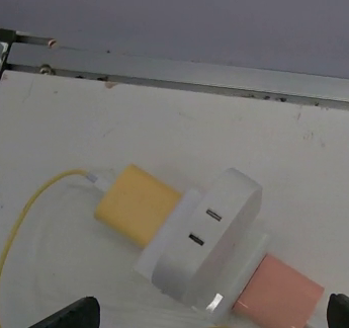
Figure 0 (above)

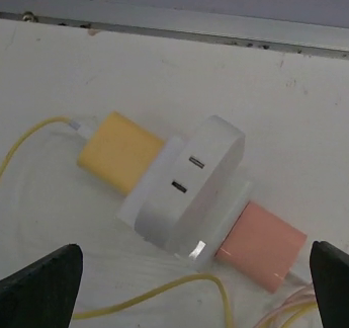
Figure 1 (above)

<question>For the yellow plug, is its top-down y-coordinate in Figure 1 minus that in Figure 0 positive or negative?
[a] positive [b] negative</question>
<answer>[b] negative</answer>
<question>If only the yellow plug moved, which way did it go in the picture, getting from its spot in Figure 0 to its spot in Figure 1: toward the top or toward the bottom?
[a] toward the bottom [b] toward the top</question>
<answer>[b] toward the top</answer>
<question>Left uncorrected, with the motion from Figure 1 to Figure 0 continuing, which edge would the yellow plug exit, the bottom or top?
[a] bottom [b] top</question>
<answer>[a] bottom</answer>
